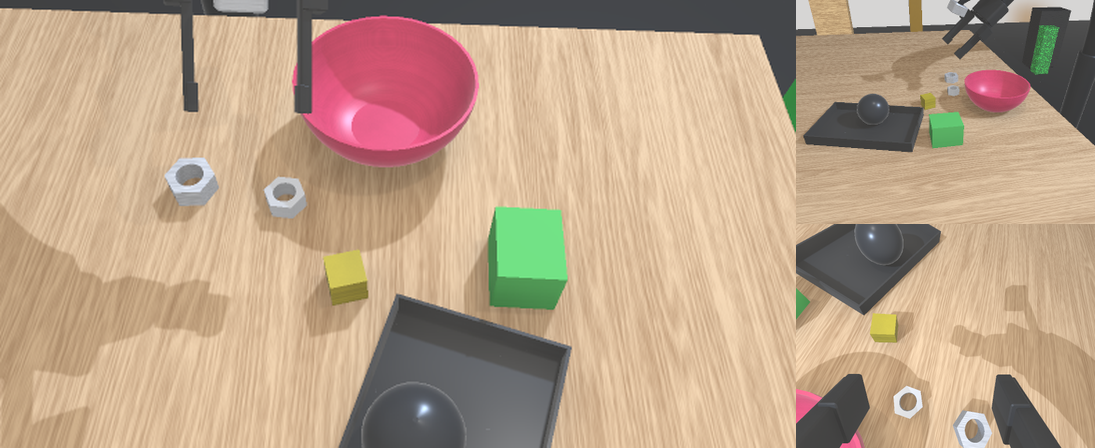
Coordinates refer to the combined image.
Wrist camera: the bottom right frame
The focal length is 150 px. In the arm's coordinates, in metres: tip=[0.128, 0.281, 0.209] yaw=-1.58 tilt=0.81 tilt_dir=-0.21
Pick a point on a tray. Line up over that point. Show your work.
Tray: at (854, 270)
Going straight down, the gripper lands at: (920, 396)
Gap right in the picture: about -0.123 m
Gap up in the picture: about 0.196 m
Picture right, in the arm's axes = (cos(yaw), sin(yaw)) = (cos(-1.58), sin(-1.58)) = (-0.009, -1.000)
Picture up, in the arm's axes = (-sin(yaw), cos(yaw)) = (1.000, -0.009)
Move = gap right * picture right + gap up * picture up = -0.123 * (-0.009, -1.000) + 0.196 * (1.000, -0.009) = (0.197, 0.121) m
Goal = tip + move = (0.128, 0.281) + (0.197, 0.121) = (0.325, 0.402) m
Length of the move = sqrt(0.197^2 + 0.121^2) = 0.231 m
Lined up before moving (within 0.02 m)? 0.231 >= 0.02, so no
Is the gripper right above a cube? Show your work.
Cube: at (884, 327)
Going straight down, the gripper lands at: (920, 396)
Gap right in the picture: about -0.053 m
Gap up in the picture: about 0.083 m
Picture right, in the arm's axes = (cos(yaw), sin(yaw)) = (cos(-1.58), sin(-1.58)) = (-0.009, -1.000)
Picture up, in the arm's axes = (-sin(yaw), cos(yaw)) = (1.000, -0.009)
Move = gap right * picture right + gap up * picture up = -0.053 * (-0.009, -1.000) + 0.083 * (1.000, -0.009) = (0.083, 0.052) m
Goal = tip + move = (0.128, 0.281) + (0.083, 0.052) = (0.211, 0.333) m
Length of the move = sqrt(0.083^2 + 0.052^2) = 0.098 m
Lined up (within 0.02 m)? 0.098 >= 0.02, so no
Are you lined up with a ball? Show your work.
Ball: at (880, 242)
Going straight down, the gripper lands at: (920, 396)
Gap right in the picture: about -0.074 m
Gap up in the picture: about 0.202 m
Picture right, in the arm's axes = (cos(yaw), sin(yaw)) = (cos(-1.58), sin(-1.58)) = (-0.009, -1.000)
Picture up, in the arm's axes = (-sin(yaw), cos(yaw)) = (1.000, -0.009)
Move = gap right * picture right + gap up * picture up = -0.074 * (-0.009, -1.000) + 0.202 * (1.000, -0.009) = (0.203, 0.072) m
Goal = tip + move = (0.128, 0.281) + (0.203, 0.072) = (0.331, 0.353) m
Length of the move = sqrt(0.203^2 + 0.072^2) = 0.215 m
Lined up (within 0.02 m)? 0.215 >= 0.02, so no
